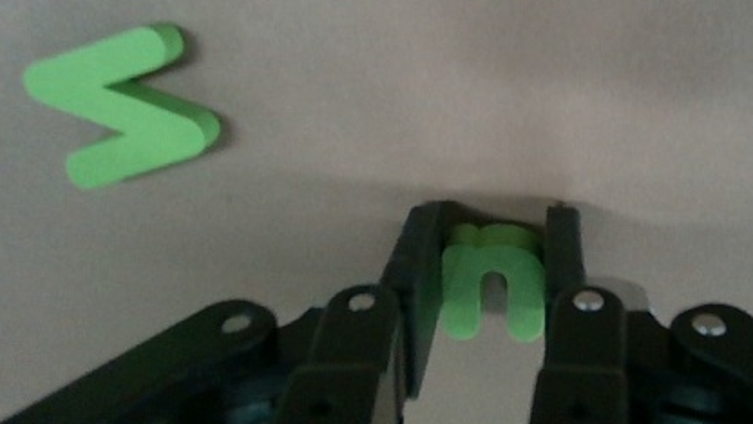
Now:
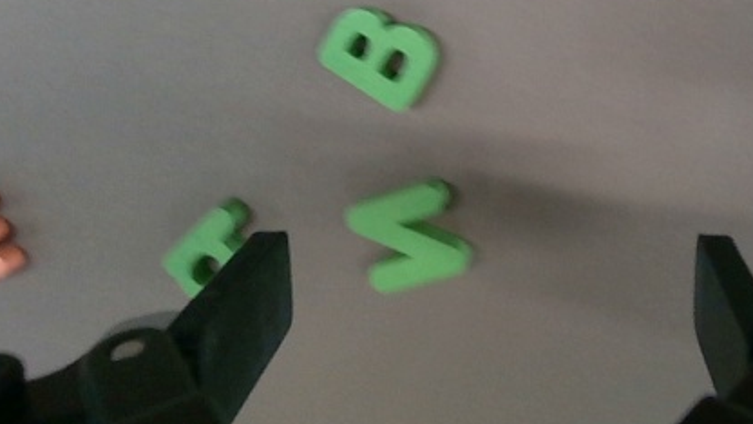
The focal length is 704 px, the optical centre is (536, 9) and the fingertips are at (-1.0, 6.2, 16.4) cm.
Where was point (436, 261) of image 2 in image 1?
[164, 140]
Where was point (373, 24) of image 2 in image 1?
out of view
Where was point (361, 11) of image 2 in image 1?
out of view
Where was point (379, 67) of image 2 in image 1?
out of view
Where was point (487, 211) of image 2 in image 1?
[243, 68]
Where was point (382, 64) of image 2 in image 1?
out of view
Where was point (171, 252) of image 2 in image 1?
out of view
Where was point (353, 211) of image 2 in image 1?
[34, 66]
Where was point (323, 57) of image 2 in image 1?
out of view
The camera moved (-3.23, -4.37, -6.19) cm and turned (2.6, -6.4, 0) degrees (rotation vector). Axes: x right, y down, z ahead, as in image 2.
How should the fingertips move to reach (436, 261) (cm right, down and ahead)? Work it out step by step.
In image 1: (164, 140)
Lens distortion: small
Corrected for the turn = (164, 140) rotated by (-2.6, 6.4, 0) degrees = (257, 166)
Shift in x = 257 - 436 = -179 px
Pixels from centre = 257 - 536 = -279 px
Depth = (focal length * move right - pixels from centre * move ahead) / shift = (704 * (-3.23) - (-279) * (-6.19)) / (-179) = (-2273.92 - 1727.01) / (-179) = -4000.93 / (-179) = 22.4 cm
Right of the camera = (x - centre x) * depth / focal length = (436 - 536) * 22.4 / 704 = -3.2 cm
Down from the camera = (y - centre y) * depth / focal length = (261 - 9) * 22.4 / 704 = 8.0 cm
From the fingertips = (right, down, depth) - fingertips = (-3.2, 8.0, 22.4) - (-1.0, 6.2, 16.4) = (-2.2, 1.8, 6.0) cm
Between the fingers? no
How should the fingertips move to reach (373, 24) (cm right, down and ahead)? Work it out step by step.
In image 1: out of view, so can't triangulate
Depth by eye: about 21.0 cm
Right of the camera = (x - centre x) * depth / focal length = (373 - 536) * 21.0 / 704 = -4.9 cm
Down from the camera = (y - centre y) * depth / focal length = (24 - 9) * 21.0 / 704 = 0.4 cm
From the fingertips = (right, down, depth) - fingertips = (-4.9, 0.4, 21.0) - (-1.0, 6.2, 16.4) = (-3.9, -5.8, 4.6) cm
Between the fingers? no
